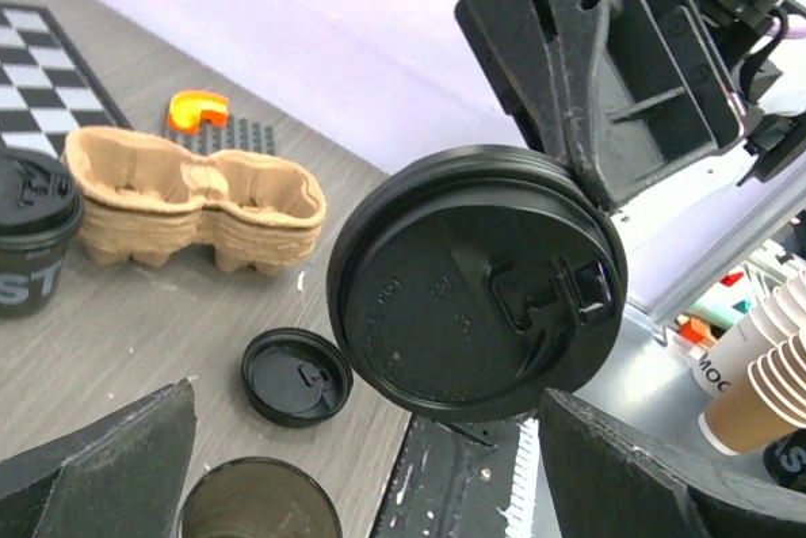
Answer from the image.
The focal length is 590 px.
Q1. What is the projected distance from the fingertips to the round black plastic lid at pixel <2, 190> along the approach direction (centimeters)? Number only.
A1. 22.3

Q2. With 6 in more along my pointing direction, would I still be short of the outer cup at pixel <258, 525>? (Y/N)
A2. N

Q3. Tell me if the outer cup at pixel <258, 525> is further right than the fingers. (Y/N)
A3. N

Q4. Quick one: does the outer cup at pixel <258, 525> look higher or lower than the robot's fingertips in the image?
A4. lower

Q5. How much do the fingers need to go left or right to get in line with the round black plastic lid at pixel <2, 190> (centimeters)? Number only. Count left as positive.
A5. 23.5

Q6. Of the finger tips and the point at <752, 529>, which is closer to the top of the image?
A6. the finger tips

